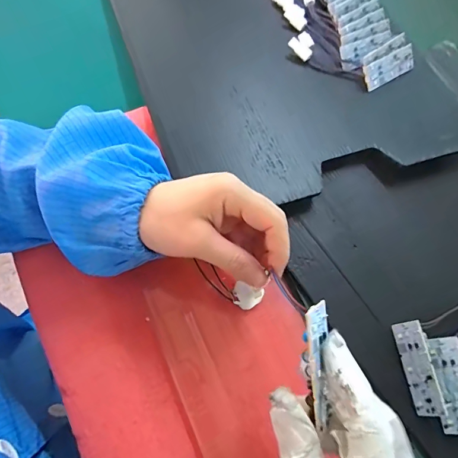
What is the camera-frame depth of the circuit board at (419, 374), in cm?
27.7
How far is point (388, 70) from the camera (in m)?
0.382
